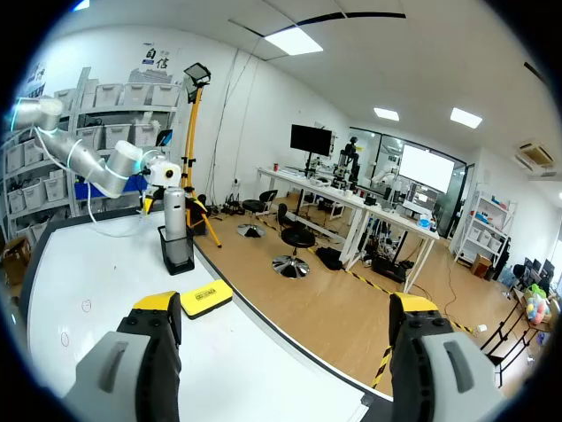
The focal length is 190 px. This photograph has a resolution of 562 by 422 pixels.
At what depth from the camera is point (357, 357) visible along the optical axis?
0.879 metres

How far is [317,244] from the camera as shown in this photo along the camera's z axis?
2.383 metres

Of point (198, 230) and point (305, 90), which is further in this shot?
point (305, 90)

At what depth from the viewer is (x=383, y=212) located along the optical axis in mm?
1620

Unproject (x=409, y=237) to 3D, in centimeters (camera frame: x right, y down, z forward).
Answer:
(277.4, 55.2, 332.0)

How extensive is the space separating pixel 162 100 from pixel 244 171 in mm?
1886

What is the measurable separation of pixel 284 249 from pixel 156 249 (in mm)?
1746

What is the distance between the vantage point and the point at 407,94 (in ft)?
7.381

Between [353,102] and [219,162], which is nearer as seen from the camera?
[219,162]

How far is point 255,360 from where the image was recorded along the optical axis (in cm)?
23.3

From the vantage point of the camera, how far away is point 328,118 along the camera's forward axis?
4353 mm

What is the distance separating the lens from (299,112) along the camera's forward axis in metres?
3.531

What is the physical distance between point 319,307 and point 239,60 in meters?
3.332

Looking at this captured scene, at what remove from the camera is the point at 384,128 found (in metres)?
4.585

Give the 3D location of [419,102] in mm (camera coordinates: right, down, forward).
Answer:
(2538, -2041, 2305)

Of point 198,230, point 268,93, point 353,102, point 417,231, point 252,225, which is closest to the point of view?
point 417,231

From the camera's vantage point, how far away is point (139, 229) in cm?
50.9

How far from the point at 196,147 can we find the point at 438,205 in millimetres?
5861

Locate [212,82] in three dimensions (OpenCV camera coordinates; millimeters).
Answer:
(-960, -1790, 2035)

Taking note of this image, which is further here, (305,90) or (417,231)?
(305,90)

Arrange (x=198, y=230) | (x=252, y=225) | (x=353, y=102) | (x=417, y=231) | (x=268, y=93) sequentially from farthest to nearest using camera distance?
1. (x=353, y=102)
2. (x=268, y=93)
3. (x=252, y=225)
4. (x=198, y=230)
5. (x=417, y=231)

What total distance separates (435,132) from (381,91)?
6.879 feet

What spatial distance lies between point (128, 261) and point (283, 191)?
12.476ft
